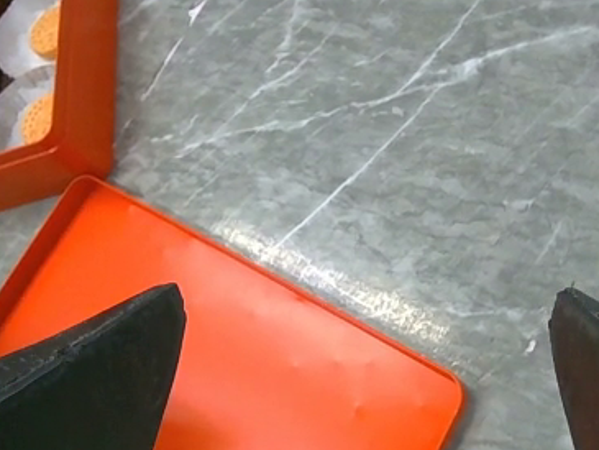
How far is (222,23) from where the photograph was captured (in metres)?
0.51

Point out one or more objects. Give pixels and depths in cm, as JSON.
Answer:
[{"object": "flat orange lid", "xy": [258, 439], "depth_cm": 37.9}]

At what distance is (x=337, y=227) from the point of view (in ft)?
1.34

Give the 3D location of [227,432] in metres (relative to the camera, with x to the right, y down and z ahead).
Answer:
(-0.041, 0.122, 0.388)

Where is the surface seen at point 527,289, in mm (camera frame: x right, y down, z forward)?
(127, 36, 348)

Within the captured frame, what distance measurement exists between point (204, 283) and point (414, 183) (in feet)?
0.49

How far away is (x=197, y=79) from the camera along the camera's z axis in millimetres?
498

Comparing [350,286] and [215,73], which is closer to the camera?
[350,286]

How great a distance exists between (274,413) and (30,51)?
0.38m

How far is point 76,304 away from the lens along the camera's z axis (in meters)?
0.47

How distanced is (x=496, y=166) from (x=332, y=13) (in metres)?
0.18

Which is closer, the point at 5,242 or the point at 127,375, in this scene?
the point at 127,375

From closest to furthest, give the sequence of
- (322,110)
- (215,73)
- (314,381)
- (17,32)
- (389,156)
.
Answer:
(314,381) → (389,156) → (322,110) → (215,73) → (17,32)

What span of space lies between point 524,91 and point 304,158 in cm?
15.0

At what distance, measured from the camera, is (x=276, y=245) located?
420mm

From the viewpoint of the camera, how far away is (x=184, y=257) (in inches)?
17.50

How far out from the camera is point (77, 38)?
0.50 m

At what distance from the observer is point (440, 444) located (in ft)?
1.08
